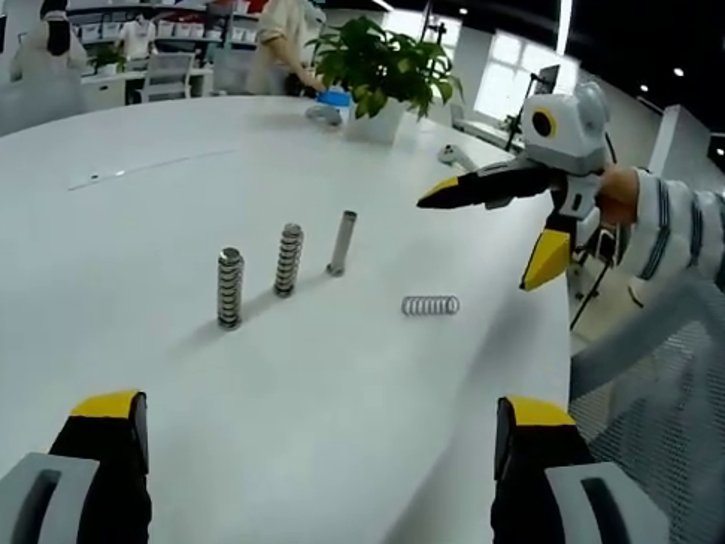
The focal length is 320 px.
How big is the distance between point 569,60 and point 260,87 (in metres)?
5.297

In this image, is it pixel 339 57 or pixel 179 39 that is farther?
pixel 179 39

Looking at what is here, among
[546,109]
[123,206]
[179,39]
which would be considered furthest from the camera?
[179,39]

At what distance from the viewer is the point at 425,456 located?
0.524 feet

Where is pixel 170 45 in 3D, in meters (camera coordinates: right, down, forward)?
(-3.074, -3.747, 3.475)

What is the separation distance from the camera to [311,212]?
0.361 metres

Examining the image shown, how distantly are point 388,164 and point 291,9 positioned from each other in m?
1.143

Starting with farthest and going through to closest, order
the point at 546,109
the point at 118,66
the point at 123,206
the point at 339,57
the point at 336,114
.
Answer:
the point at 118,66, the point at 336,114, the point at 339,57, the point at 123,206, the point at 546,109

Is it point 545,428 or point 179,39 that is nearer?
point 545,428

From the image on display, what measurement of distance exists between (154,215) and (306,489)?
0.964 feet

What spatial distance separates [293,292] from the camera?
0.244 meters

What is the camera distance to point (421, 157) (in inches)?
30.16

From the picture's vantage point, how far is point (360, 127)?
2.459ft

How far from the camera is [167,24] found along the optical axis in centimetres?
331.3

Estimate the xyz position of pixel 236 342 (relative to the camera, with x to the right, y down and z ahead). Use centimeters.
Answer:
(-8.1, 4.7, 19.1)

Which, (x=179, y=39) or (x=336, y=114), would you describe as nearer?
(x=336, y=114)

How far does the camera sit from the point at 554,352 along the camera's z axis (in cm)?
26.5

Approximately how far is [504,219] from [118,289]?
581 mm

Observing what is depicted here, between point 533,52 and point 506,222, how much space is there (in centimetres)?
553.1

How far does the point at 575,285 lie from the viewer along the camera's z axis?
2331 mm

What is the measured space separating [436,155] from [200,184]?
0.678 meters

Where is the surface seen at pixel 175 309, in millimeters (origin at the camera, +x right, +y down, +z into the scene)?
(-131, 28, 194)

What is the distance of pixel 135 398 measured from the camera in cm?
8.3
